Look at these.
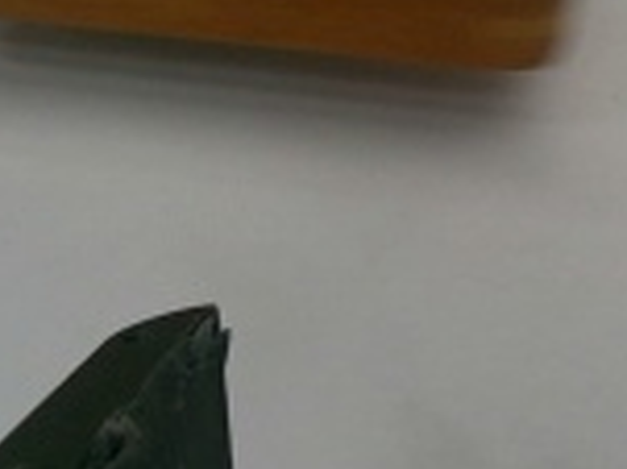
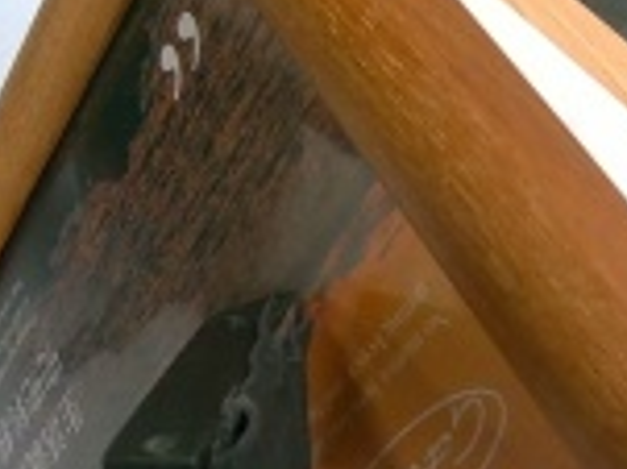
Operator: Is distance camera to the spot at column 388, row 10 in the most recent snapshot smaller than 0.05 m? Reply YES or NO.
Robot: NO
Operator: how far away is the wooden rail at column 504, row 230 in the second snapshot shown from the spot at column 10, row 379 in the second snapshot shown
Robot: 0.108 m
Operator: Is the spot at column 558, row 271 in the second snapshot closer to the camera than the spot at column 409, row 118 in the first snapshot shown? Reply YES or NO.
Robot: YES
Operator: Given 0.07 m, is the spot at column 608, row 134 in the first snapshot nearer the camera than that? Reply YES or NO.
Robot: NO
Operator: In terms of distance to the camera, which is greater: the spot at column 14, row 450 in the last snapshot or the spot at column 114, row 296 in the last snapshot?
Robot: The spot at column 14, row 450 in the last snapshot
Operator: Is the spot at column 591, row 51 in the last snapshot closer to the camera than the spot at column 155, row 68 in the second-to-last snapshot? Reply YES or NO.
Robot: NO
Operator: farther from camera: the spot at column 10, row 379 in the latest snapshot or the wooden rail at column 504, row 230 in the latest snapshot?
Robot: The spot at column 10, row 379 in the latest snapshot
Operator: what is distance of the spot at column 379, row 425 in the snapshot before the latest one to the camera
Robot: 0.135 m
